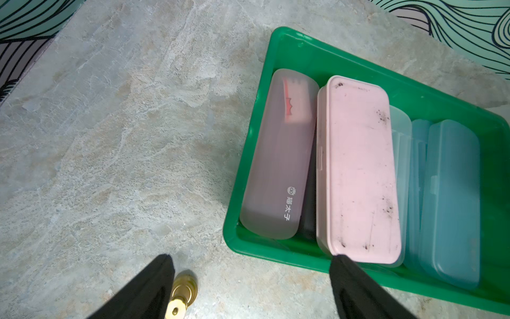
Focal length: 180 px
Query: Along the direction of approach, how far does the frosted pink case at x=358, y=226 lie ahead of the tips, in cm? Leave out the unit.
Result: 8.1
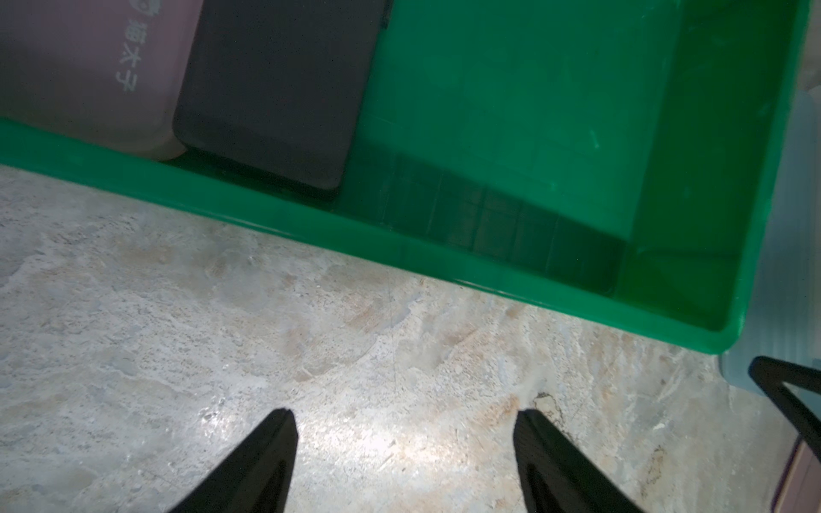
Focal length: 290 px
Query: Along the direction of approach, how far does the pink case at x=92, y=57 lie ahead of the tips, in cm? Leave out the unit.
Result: 6.7
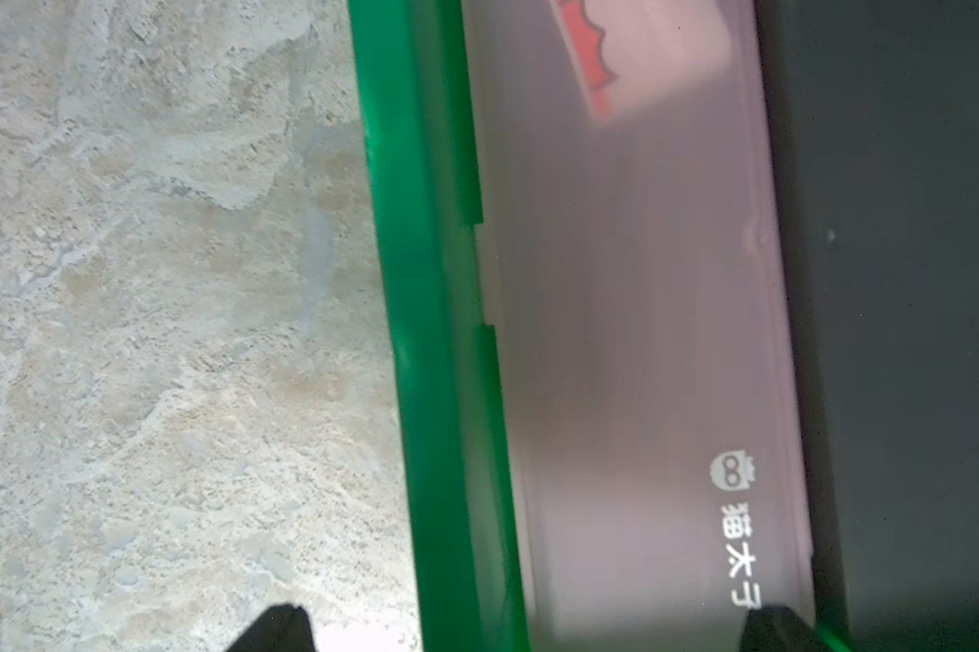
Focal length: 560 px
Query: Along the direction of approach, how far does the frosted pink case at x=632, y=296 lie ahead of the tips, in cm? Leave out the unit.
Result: 6.3
